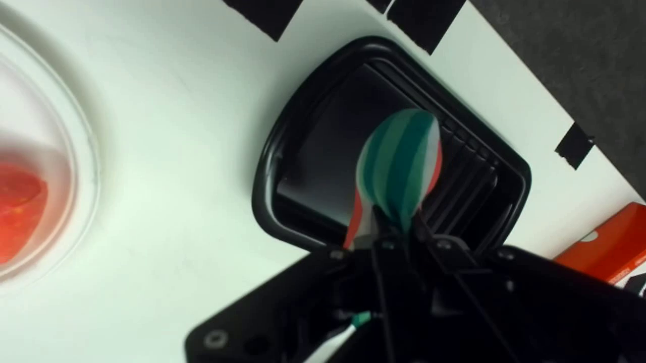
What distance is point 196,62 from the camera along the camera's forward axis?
0.226 metres

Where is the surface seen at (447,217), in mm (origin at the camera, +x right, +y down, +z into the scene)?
(117, 33, 354)

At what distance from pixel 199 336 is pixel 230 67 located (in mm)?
186

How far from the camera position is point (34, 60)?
19.6 cm

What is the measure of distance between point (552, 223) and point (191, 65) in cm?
41.8

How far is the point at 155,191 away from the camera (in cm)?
24.7

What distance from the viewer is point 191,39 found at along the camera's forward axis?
0.220 meters

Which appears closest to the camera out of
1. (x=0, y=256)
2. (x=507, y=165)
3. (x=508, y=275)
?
(x=508, y=275)

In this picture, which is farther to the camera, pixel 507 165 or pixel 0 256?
pixel 507 165

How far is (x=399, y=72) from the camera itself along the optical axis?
0.835 ft

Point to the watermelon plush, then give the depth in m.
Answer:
(398, 156), 0.167 m

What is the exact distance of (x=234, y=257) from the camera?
289mm

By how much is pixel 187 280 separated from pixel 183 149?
10.4 centimetres

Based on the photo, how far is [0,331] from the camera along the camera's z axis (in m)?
0.245

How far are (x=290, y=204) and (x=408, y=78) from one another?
12.2 cm

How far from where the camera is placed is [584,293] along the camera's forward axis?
101 mm

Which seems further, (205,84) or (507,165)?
(507,165)

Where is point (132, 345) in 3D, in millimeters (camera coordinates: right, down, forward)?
(-148, 125, 286)
